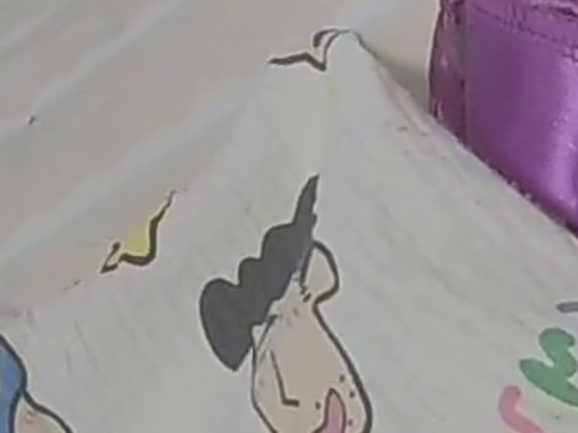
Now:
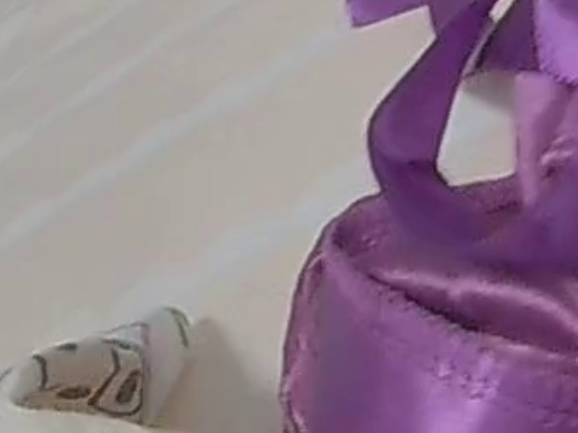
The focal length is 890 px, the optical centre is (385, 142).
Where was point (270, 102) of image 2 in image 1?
out of view
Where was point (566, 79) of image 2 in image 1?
out of view
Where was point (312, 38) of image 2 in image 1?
out of view
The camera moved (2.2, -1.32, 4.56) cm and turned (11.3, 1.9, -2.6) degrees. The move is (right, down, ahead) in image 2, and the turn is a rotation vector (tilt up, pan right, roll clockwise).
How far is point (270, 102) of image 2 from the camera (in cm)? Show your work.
In image 1: out of view, so can't triangulate
Estimated depth ≈ 26.4 cm
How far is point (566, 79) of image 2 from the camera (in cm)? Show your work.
In image 1: out of view, so can't triangulate
Estimated depth ≈ 13.0 cm
